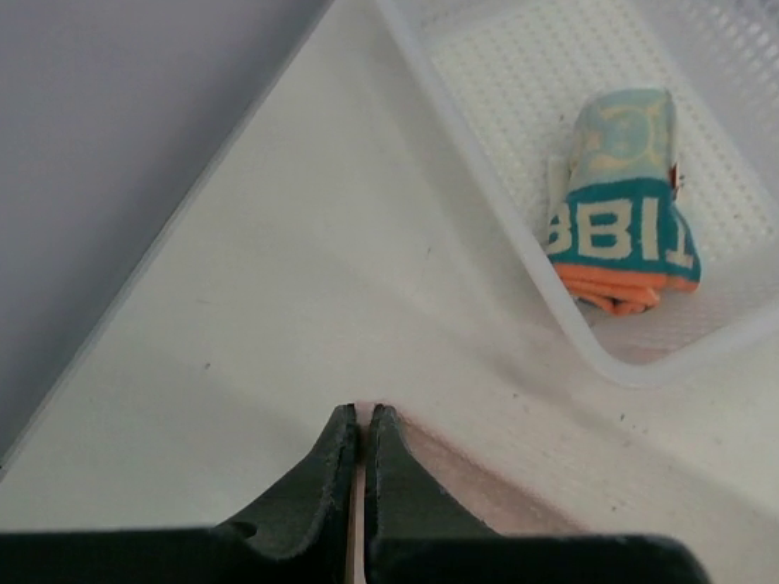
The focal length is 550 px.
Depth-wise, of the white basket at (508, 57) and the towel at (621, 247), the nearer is the towel.
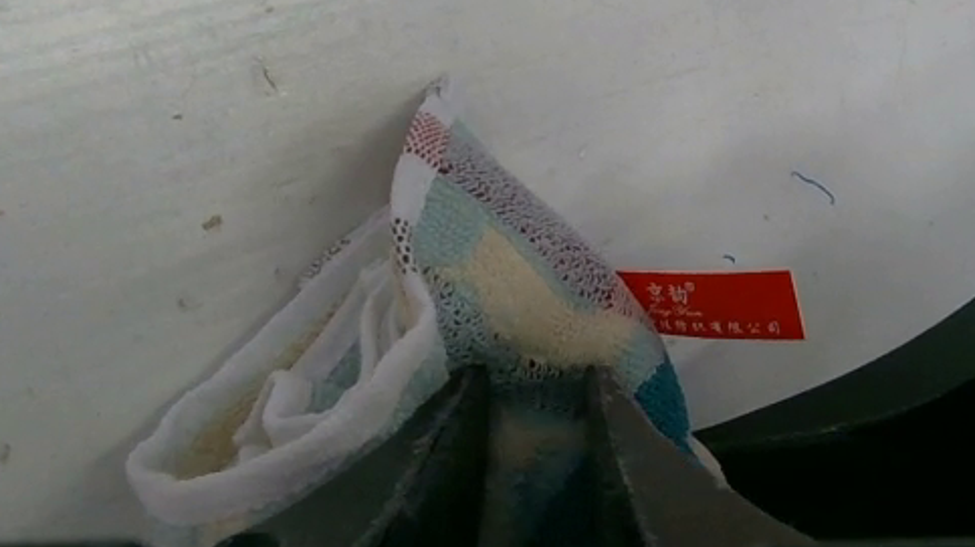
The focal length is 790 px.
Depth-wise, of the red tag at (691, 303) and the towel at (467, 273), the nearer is the towel.
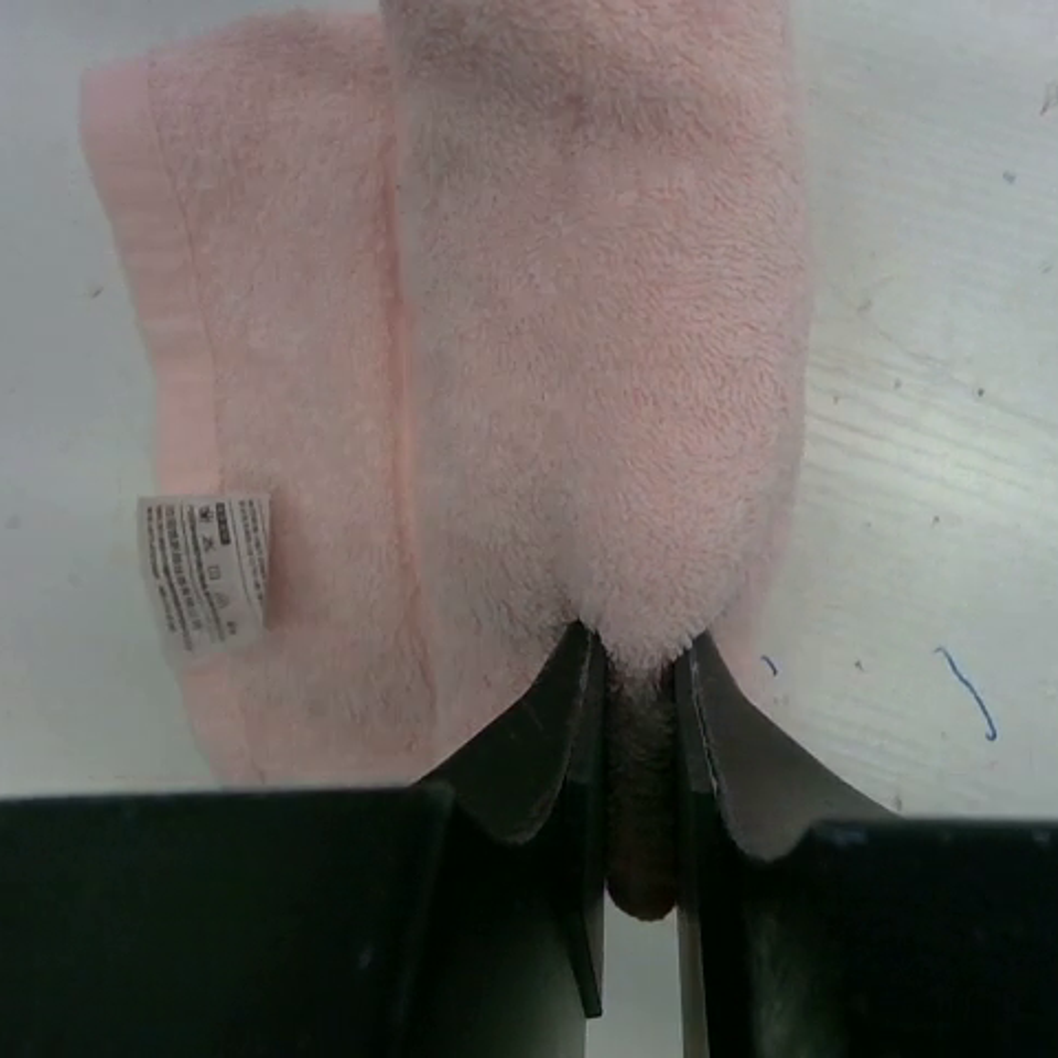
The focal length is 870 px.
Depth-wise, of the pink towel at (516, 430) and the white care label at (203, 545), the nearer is the pink towel.
